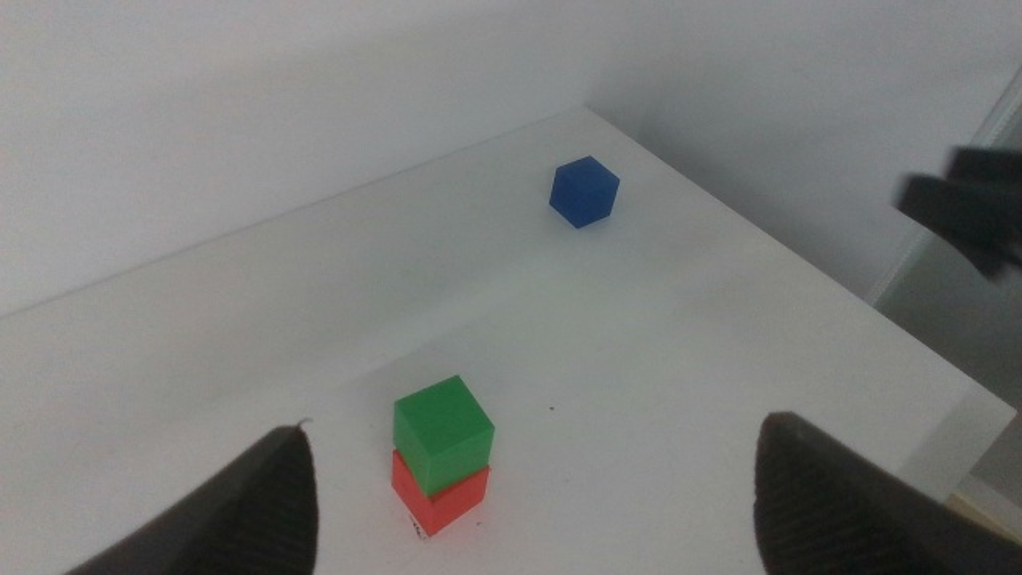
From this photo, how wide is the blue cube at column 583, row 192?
About 7.8 centimeters, judging by the image.
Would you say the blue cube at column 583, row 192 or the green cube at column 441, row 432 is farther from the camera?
The blue cube, I'd say.
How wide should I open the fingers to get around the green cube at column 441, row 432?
Looks like 6.3 centimeters.
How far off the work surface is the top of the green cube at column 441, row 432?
Its top is 11.5 centimeters up.
